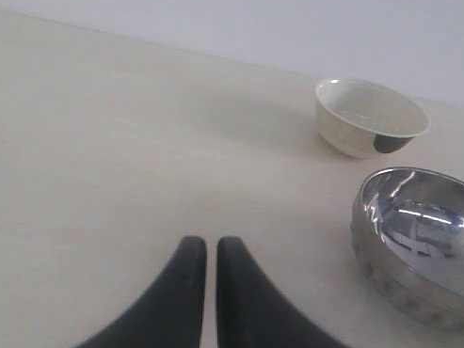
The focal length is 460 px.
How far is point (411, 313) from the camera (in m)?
0.319
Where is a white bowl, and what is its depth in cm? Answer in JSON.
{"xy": [361, 132], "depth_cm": 44.3}
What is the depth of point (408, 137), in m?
0.438
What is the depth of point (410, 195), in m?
0.389
